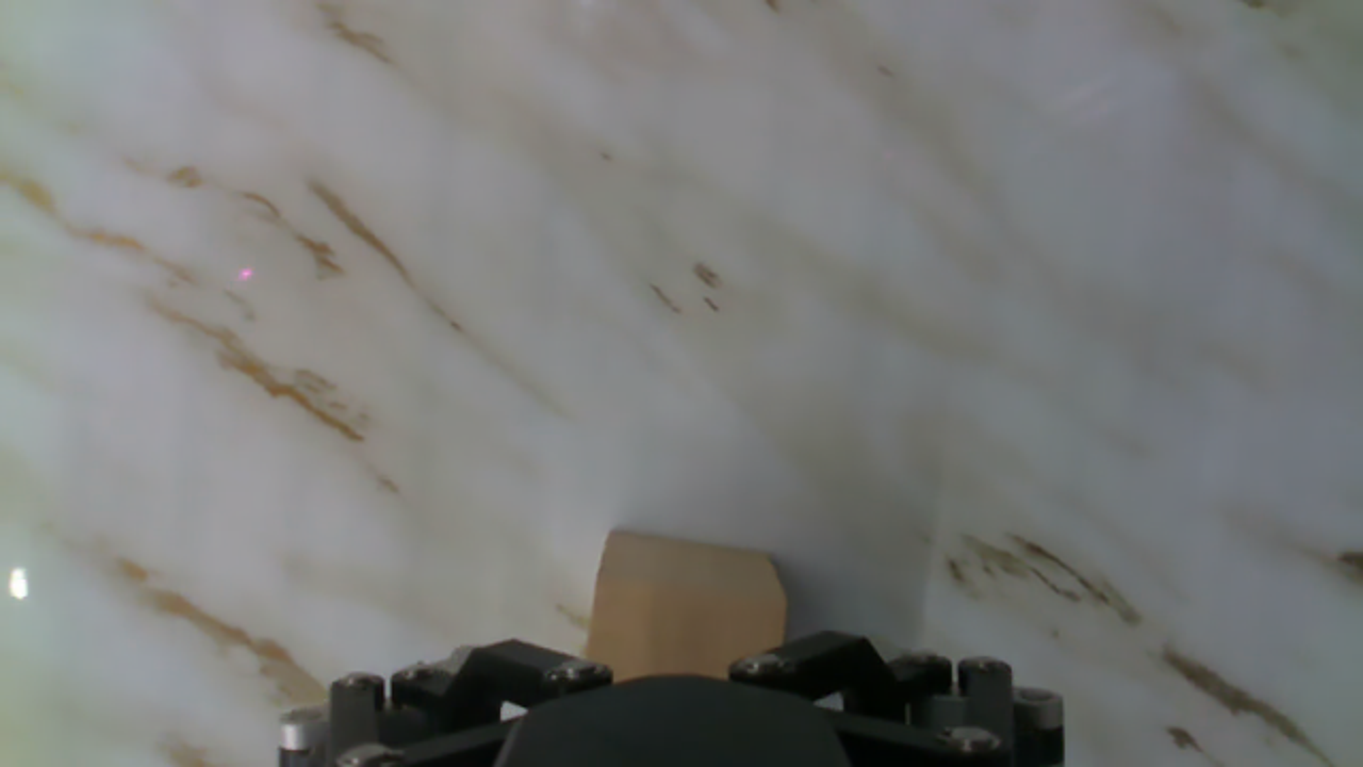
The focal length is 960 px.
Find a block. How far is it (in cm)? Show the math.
Position in the image: (688, 606)
Edge pixels: (595, 602), (785, 631)
Apparent size = √((785 − 595)² + (631 − 602)²) = 192 px
Physical size ≈ 5.8 cm
Distance = focal length × physical size ÷ apparent size = 960 × 5.8 ÷ 192 = 29.0 cm
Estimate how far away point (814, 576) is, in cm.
35.5
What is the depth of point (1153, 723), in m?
0.362
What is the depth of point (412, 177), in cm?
34.2
